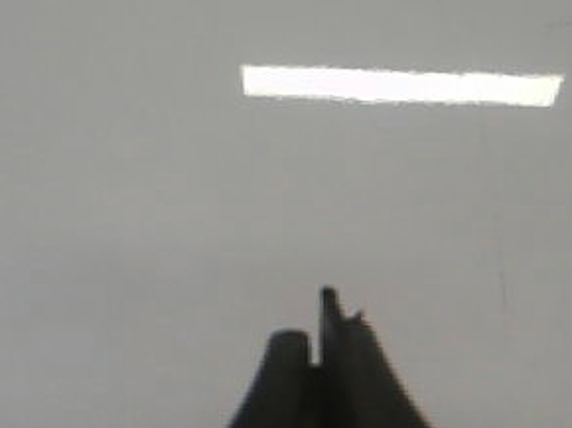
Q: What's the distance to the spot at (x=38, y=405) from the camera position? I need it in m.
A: 0.358 m
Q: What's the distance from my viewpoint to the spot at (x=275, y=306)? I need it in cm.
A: 35.2 cm
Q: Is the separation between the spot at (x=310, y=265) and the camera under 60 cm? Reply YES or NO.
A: YES
